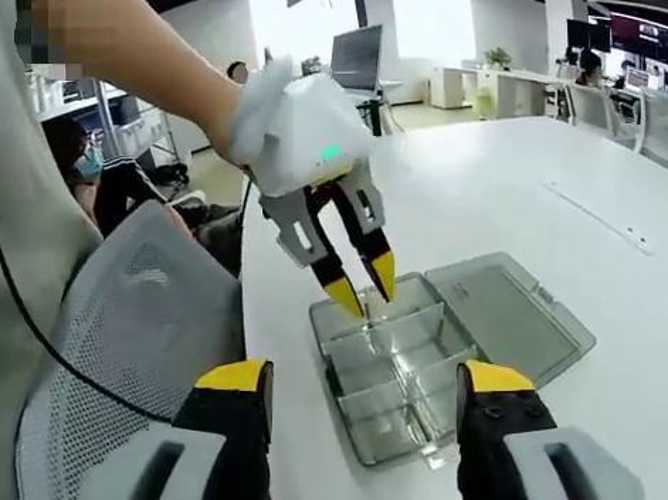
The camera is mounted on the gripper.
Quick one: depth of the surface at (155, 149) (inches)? Around 113.3 inches.
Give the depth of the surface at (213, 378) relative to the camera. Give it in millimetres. Maybe 92 millimetres.
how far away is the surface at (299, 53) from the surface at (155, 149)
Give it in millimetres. 2356 millimetres or so.
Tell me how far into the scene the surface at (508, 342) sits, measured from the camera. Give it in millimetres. Close to 231 millimetres.
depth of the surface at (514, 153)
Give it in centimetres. 62.9 centimetres or so.
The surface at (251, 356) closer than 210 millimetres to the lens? nope
